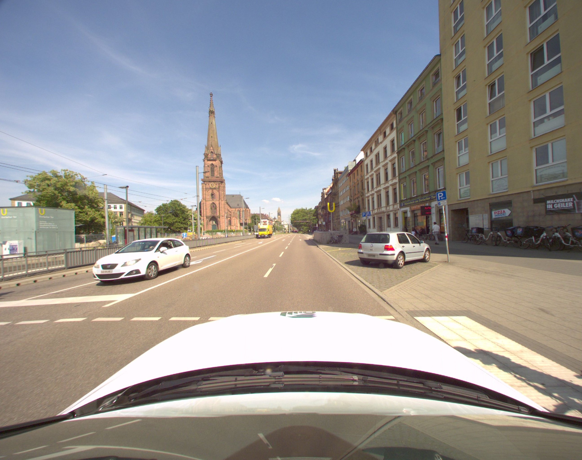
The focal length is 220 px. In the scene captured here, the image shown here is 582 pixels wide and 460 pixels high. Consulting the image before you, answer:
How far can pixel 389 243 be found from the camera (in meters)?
8.27

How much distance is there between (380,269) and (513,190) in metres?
12.5

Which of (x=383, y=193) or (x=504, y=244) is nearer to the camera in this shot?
(x=504, y=244)

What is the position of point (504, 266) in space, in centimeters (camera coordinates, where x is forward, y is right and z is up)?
(794, 766, -137)

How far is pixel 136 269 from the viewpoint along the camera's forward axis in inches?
275

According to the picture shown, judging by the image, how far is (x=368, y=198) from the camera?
4174 centimetres

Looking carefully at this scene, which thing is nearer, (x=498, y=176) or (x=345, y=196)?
(x=498, y=176)

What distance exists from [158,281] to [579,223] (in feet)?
61.0

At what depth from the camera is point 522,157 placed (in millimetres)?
13031

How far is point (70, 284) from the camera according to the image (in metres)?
7.45

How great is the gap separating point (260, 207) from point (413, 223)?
4550 centimetres

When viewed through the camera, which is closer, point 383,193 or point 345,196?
point 383,193

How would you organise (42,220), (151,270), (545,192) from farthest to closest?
(42,220)
(545,192)
(151,270)

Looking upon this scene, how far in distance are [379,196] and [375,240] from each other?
29.2 metres

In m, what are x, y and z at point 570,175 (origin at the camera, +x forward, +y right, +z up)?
(10.71, 13.56, 2.58)

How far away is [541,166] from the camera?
40.1ft

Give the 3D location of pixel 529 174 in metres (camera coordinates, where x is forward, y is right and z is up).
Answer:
(12.71, 13.66, 3.11)

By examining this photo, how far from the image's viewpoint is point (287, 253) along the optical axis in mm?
14768

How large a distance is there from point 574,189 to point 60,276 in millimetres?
24110

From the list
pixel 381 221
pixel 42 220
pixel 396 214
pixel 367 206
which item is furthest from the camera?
pixel 367 206

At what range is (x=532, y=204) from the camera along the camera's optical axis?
1263 centimetres

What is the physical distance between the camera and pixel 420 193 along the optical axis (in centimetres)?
2417

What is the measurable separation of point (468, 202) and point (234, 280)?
19.3m
